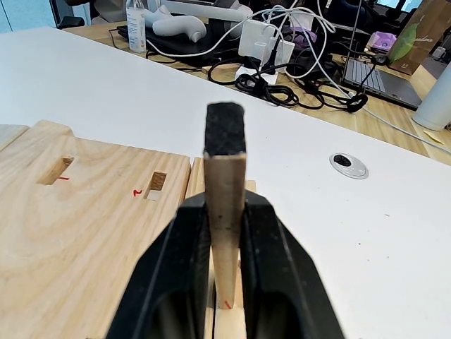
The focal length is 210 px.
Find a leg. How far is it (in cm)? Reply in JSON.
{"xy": [225, 176], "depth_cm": 6.9}
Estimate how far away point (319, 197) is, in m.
0.264
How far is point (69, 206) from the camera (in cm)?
16.9
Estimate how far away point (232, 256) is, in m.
0.097
